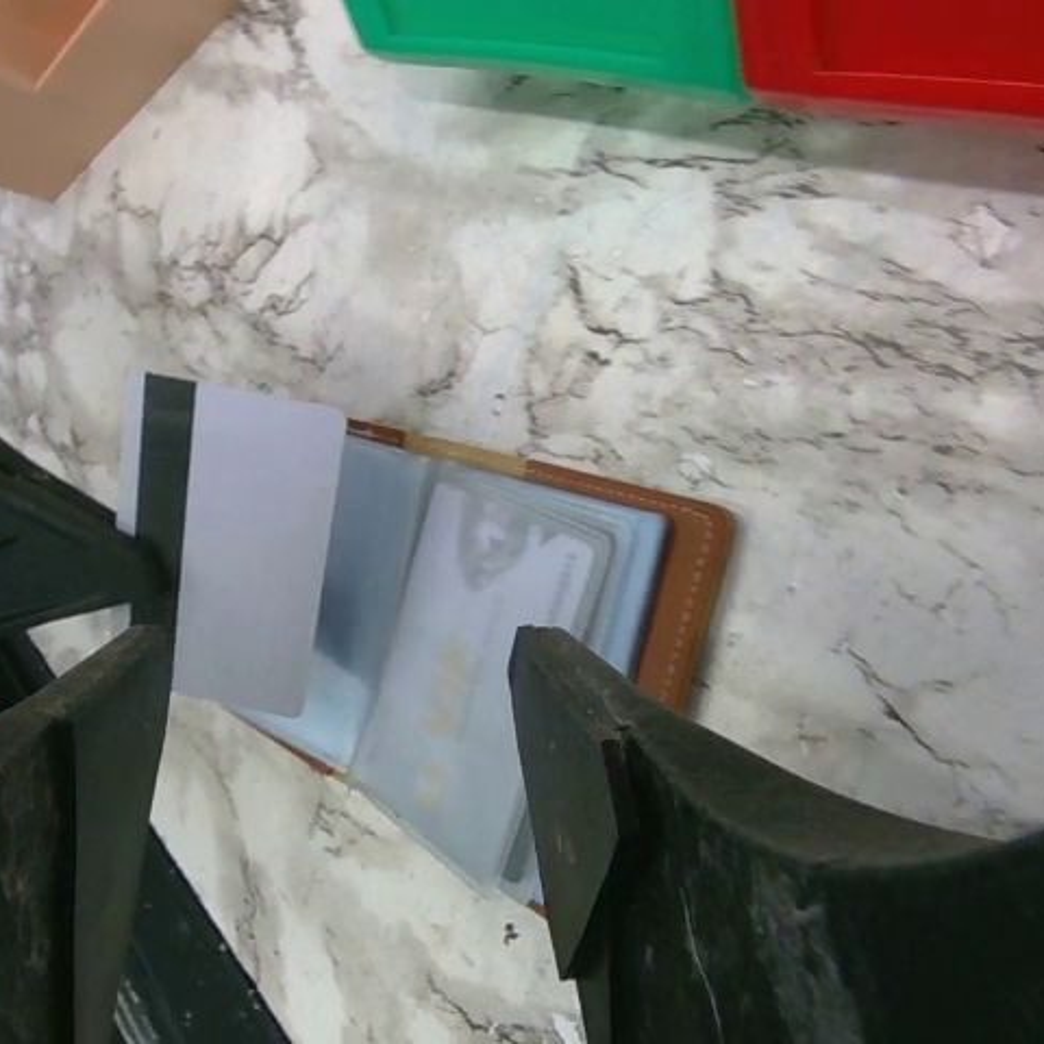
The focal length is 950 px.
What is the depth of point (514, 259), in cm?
25.0
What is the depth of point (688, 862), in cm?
7.3
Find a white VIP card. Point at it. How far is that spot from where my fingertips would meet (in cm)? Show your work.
Where the fingertips would meet: at (342, 645), depth ≈ 14.9 cm
White VIP card: at (503, 570), depth ≈ 22.9 cm
Ahead = object depth − fingertip depth = 22.9 − 14.9 = 8.0 cm
Right of the fingertips ≈ 3.5 cm
Down from the fingertips ≈ -0.8 cm
Straight-line distance = √(ahead² + right² + down²) = √(8.0² + 3.5² + (-0.8)²) = 8.8 cm
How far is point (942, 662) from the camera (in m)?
0.17
